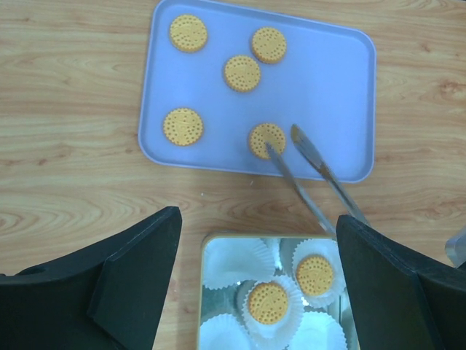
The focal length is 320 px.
Suppose someone pokes the lilac tray near x=314, y=92 so it slides right in the picture; does it go toward the centre or away from the centre of the frame?
(1) toward the centre
(2) away from the centre
2
If this photo were flipped vertically, would the cookie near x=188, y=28 appear on the left or right side of the gripper?
(1) right
(2) left
2
